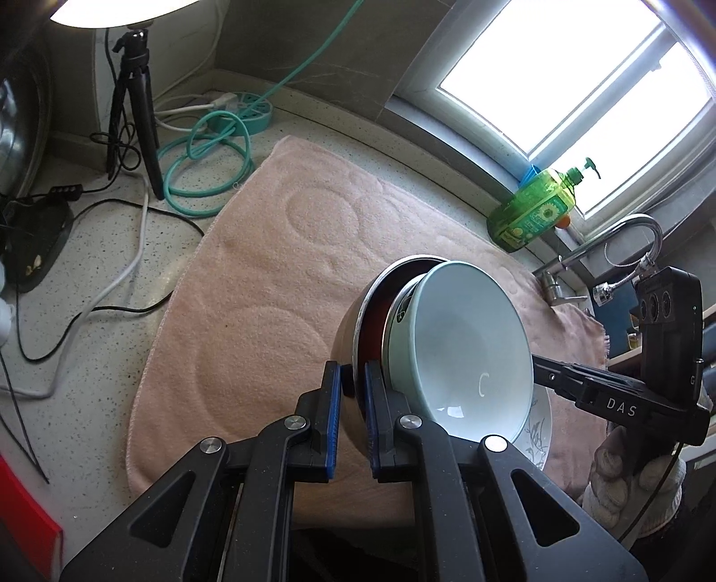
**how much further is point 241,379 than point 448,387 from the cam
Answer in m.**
0.050 metres

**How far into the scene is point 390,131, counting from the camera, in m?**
0.451 metres

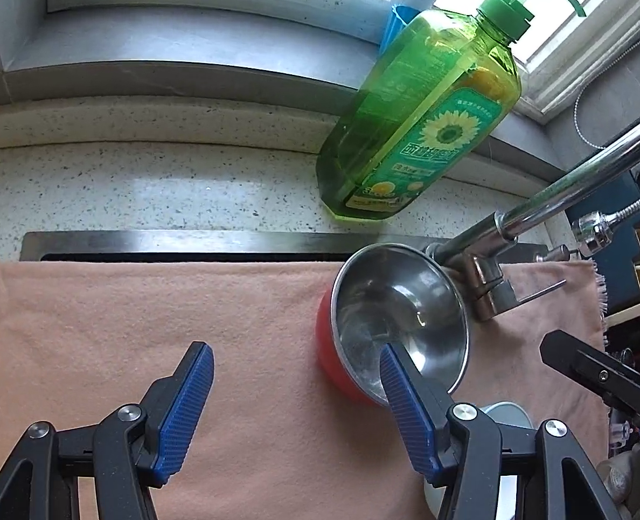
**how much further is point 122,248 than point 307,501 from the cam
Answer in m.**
0.045 metres

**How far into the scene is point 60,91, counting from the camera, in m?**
0.191 metres

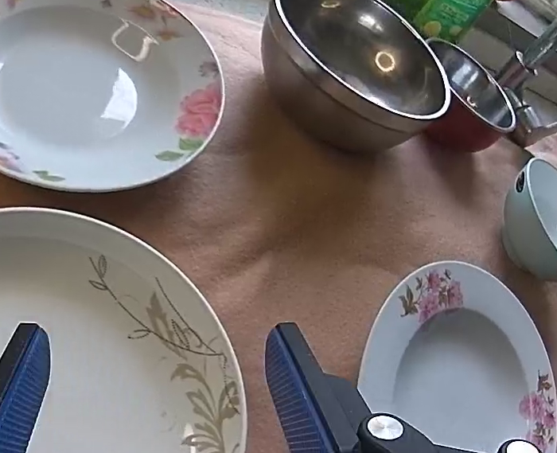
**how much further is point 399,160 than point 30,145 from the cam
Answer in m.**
0.152 metres

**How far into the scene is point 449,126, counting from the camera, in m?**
0.397 metres

